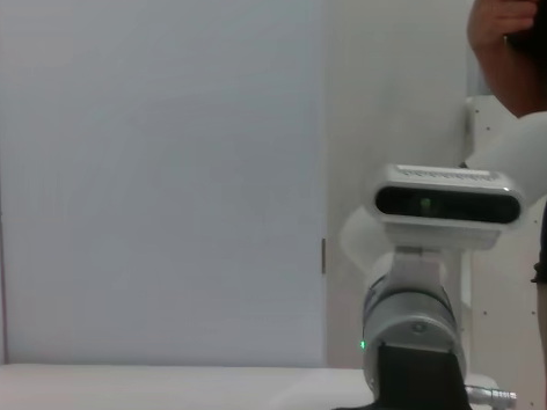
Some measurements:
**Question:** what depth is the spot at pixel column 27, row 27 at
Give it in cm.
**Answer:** 78.9

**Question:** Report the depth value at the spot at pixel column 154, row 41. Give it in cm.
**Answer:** 78.7

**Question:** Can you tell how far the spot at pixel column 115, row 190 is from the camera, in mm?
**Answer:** 816

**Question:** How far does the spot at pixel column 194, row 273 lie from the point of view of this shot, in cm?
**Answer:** 82.8

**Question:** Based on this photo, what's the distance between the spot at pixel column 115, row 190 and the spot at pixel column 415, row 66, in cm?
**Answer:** 55.6

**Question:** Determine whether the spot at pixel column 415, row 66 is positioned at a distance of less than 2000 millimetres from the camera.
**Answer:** Yes

